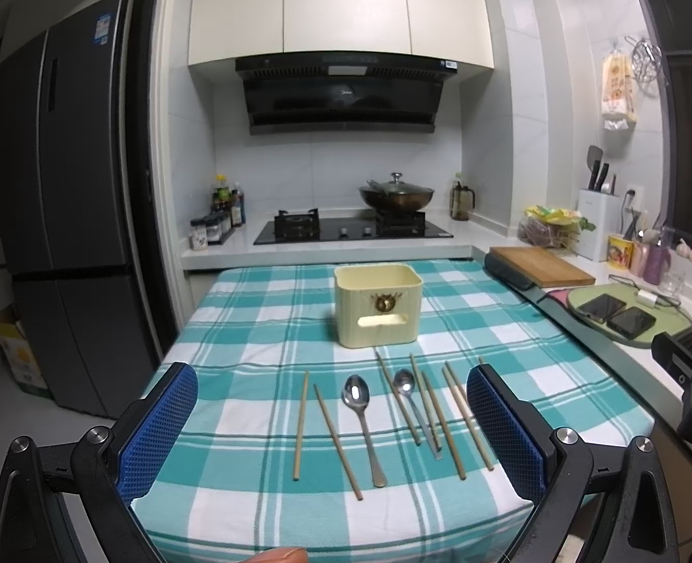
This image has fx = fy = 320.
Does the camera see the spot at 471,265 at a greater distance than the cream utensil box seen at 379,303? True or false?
true
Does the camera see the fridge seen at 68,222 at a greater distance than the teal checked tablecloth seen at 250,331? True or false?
true
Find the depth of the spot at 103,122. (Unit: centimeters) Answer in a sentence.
In camera coordinates, the spot at 103,122 has a depth of 74.7cm.
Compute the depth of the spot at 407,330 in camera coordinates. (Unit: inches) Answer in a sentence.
Measured from the camera, the spot at 407,330 is 24.3in away.
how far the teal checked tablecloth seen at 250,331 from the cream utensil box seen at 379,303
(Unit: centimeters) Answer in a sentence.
The teal checked tablecloth seen at 250,331 and the cream utensil box seen at 379,303 are 28.6cm apart.
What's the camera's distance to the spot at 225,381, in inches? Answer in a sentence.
The range from the camera to the spot at 225,381 is 20.0in.
